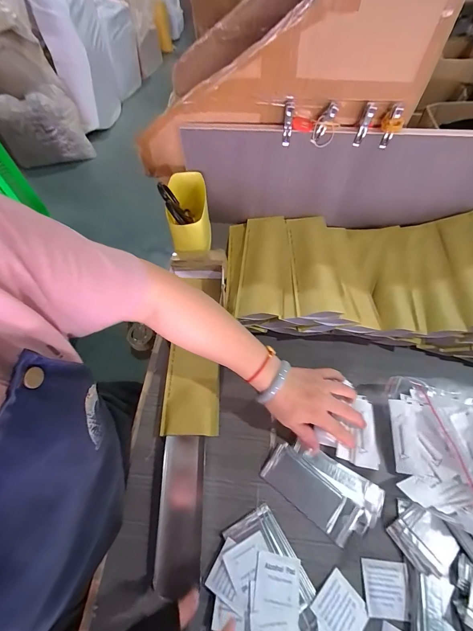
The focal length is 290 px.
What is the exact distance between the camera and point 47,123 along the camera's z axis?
1801mm

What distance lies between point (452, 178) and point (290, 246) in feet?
0.972

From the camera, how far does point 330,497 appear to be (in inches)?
14.53

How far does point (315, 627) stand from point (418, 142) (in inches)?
26.80

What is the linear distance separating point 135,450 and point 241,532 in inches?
6.95

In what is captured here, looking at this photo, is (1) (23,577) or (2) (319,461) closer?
(1) (23,577)

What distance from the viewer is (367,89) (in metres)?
0.451

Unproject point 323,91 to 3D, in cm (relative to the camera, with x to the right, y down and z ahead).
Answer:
(13.8, -35.7, 45.4)

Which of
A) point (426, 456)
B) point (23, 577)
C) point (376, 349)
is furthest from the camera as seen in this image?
point (376, 349)

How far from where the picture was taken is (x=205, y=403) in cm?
42.2

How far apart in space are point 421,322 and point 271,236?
0.317 meters

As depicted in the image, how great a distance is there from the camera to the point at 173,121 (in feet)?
1.615

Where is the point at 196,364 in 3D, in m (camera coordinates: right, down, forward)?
(-0.065, 0.079, 0.459)

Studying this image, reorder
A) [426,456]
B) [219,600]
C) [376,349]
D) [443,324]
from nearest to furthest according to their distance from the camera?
[219,600]
[426,456]
[443,324]
[376,349]

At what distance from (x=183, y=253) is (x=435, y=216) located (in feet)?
1.653

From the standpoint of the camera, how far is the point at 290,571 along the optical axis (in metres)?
0.327

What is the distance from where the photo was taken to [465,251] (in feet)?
1.634

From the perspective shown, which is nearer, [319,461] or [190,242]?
[319,461]

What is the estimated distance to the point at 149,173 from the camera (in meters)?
0.596

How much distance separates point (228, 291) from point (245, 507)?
1.120 ft

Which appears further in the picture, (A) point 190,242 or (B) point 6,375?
(A) point 190,242

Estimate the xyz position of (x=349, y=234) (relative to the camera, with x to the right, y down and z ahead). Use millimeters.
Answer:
(242, -174, 613)

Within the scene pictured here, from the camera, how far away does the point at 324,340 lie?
1.616 ft
